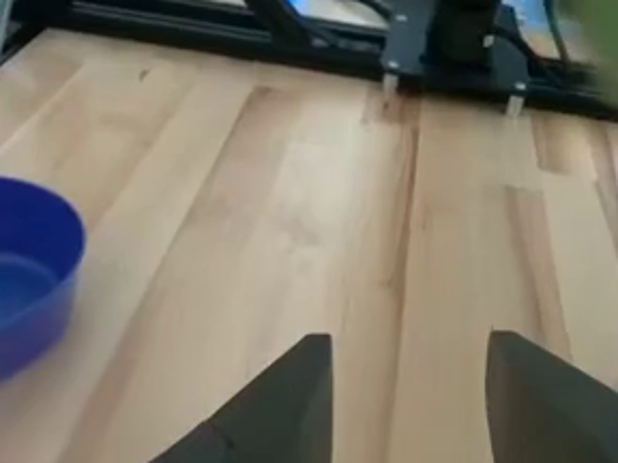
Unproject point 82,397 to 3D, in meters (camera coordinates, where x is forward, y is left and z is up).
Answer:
(0.323, 0.102, -0.076)

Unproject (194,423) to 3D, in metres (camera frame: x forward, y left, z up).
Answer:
(0.316, 0.051, -0.086)

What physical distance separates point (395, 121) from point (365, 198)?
4.44 inches

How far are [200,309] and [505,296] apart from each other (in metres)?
0.173

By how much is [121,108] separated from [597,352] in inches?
14.59

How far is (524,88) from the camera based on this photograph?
0.569m

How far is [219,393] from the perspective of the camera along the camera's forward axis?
1.085 ft

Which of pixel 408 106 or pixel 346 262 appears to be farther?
pixel 408 106

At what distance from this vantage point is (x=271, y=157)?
0.494 metres

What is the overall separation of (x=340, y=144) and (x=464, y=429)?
254mm

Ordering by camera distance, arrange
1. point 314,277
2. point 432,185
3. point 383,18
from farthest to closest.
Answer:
point 383,18 > point 432,185 > point 314,277

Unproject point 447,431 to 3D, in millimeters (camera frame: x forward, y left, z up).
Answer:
(322, -65, -94)

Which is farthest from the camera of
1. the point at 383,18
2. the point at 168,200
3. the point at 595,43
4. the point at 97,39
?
the point at 383,18

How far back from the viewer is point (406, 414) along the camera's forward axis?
0.328 metres

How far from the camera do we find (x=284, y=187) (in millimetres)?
466

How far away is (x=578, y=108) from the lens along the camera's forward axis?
58.6 cm

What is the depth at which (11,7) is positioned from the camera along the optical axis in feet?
1.996

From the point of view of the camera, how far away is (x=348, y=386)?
0.338m

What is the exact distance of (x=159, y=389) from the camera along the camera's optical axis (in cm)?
32.9

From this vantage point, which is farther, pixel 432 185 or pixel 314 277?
pixel 432 185

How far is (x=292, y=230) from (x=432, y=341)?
115 millimetres

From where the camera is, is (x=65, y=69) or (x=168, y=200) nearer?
(x=168, y=200)

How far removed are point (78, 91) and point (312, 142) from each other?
18.4 centimetres
